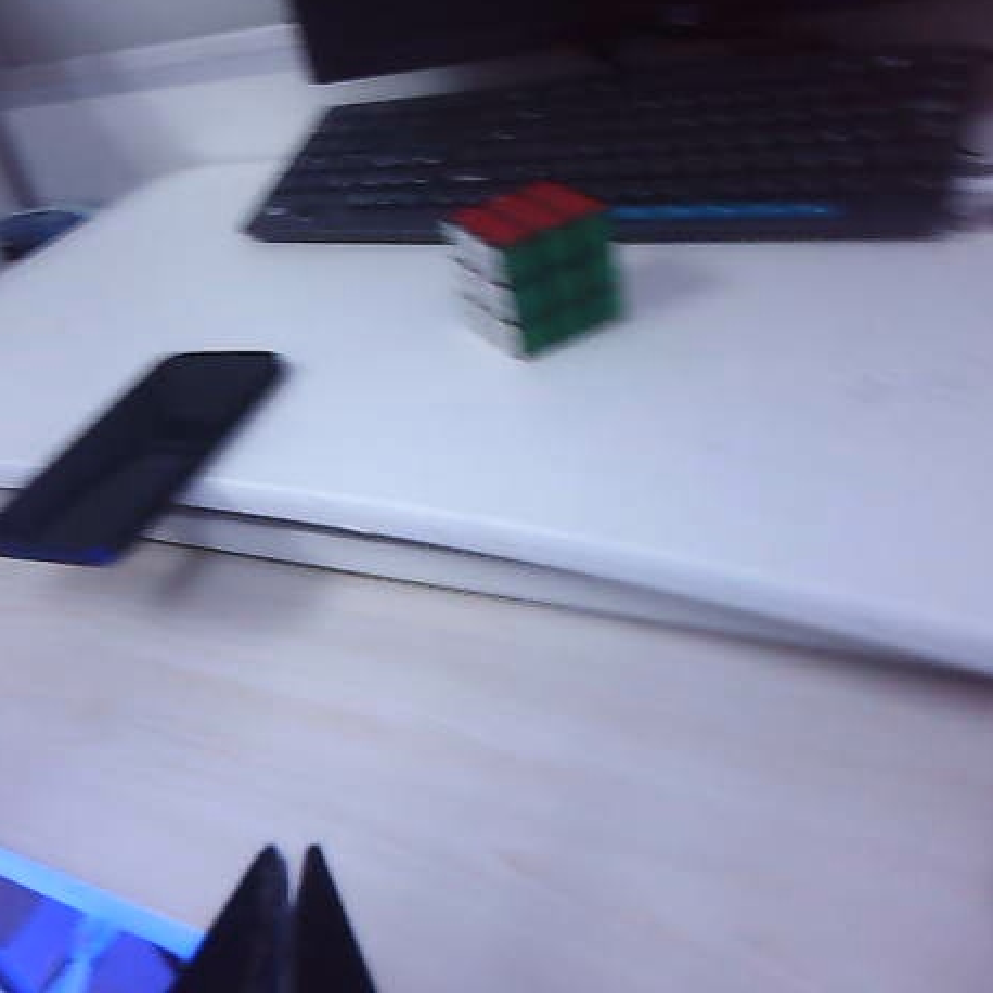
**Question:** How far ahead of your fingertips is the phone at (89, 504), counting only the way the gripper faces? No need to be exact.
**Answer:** 12 inches

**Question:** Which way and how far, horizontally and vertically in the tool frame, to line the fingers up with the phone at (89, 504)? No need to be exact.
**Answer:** left by 5 inches and down by 6 inches

